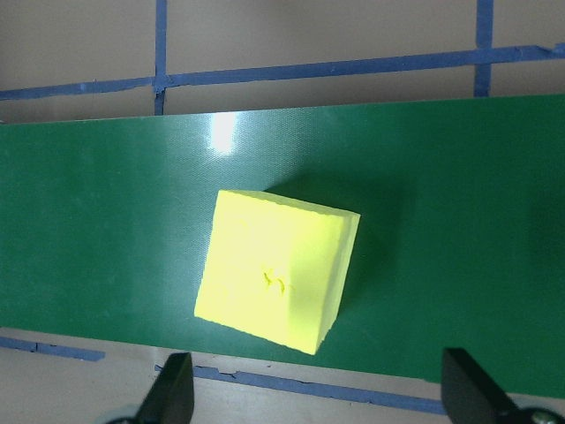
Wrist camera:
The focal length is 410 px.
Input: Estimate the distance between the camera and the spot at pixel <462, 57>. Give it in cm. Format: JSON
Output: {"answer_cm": 27.0}
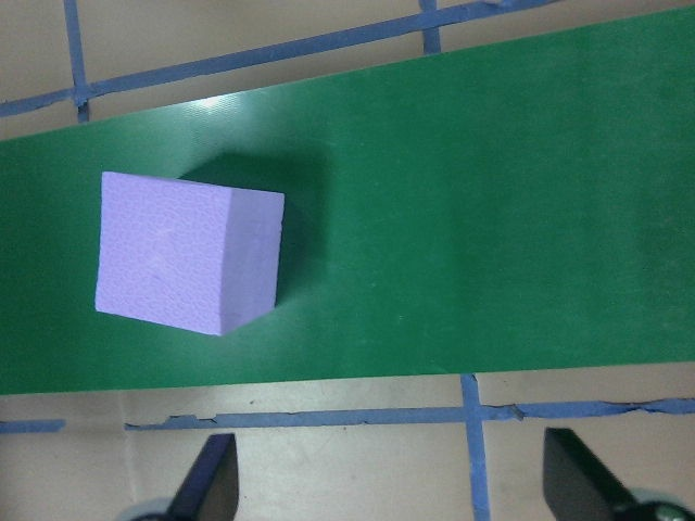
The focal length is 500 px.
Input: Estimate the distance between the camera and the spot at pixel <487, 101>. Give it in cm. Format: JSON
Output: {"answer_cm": 23.0}
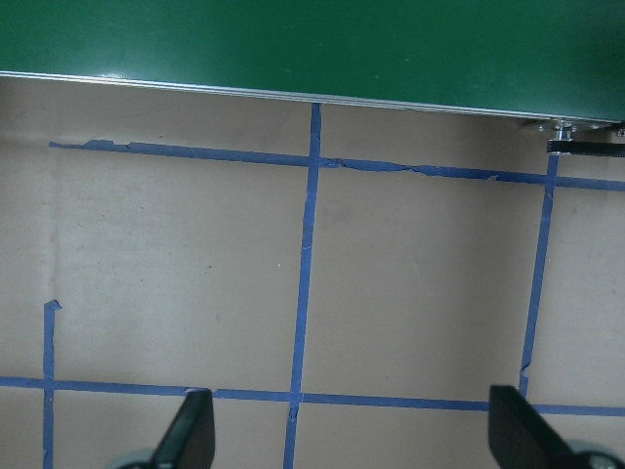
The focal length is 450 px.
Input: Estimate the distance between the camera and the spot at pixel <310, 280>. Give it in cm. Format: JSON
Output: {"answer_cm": 45.5}
